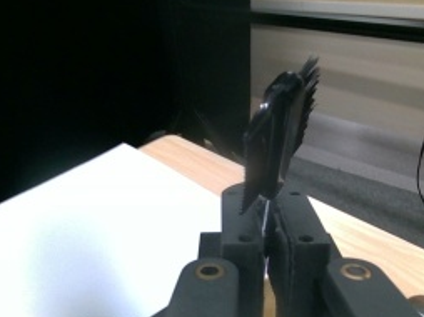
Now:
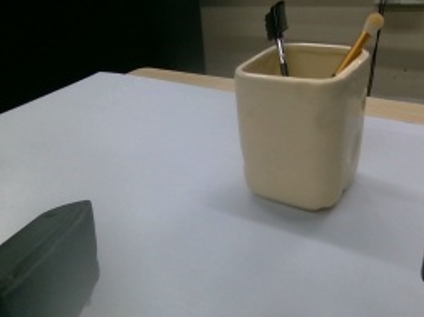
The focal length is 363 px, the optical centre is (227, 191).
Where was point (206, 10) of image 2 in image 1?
[260, 32]
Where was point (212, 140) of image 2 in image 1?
hidden
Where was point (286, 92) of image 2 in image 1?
out of view
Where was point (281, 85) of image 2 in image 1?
out of view
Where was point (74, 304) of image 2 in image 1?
on the gripper
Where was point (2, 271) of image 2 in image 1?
on the gripper
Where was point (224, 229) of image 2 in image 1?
out of view
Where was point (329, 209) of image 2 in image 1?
out of view
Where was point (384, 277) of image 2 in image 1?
out of view
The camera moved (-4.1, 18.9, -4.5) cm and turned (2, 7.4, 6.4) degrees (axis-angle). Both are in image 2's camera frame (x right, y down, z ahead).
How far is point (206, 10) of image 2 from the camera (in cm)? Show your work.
Same point in image 1: (260, 32)
Lens distortion: small
With the camera's turn undone = (260, 32) rotated by (-2, -7.4, -6.4) degrees = (196, 47)
Shift in y = 47 - 10 = 37 px
Pixels from centre = 47 - 191 = -144 px
Depth = (focal length * move down - pixels from centre * move ahead) / shift = (363 * 18.9 - (-144) * (-4.5)) / 37 = (6860.7 - 648) / 37 = 6212.7 / 37 = 167.9 cm
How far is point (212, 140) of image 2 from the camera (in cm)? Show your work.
Same point in image 1: hidden, so can't triangulate
Depth ~ 41.2 cm
